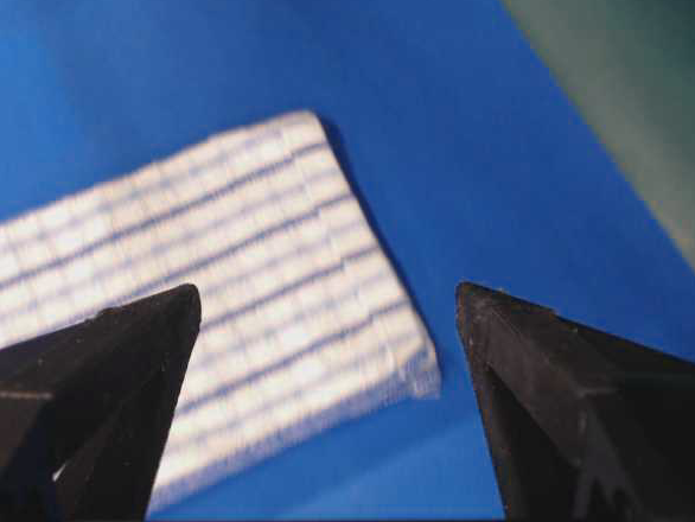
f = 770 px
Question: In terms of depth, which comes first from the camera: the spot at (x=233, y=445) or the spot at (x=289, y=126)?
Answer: The spot at (x=233, y=445).

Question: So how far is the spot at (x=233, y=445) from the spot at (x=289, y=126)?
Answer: 14.3cm.

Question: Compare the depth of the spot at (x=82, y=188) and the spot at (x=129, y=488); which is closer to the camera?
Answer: The spot at (x=129, y=488).

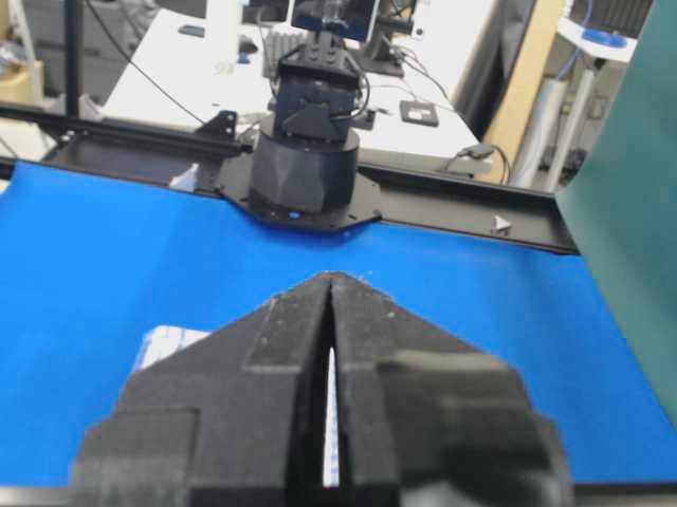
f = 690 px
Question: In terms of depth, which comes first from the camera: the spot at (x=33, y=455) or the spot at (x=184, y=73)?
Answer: The spot at (x=33, y=455).

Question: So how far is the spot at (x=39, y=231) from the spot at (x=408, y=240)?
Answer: 39.5cm.

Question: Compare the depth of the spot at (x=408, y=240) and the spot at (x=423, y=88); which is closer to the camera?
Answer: The spot at (x=408, y=240).

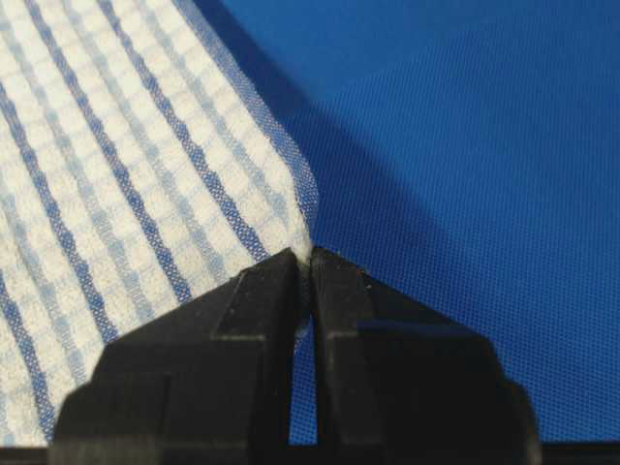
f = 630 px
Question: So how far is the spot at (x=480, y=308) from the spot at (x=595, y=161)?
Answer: 7.0cm.

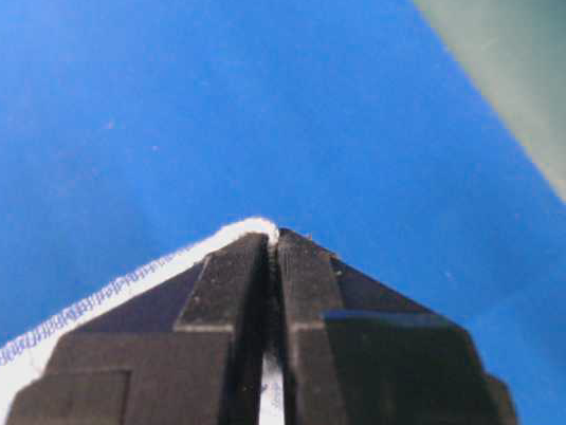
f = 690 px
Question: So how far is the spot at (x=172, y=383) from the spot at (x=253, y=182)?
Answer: 24.5cm.

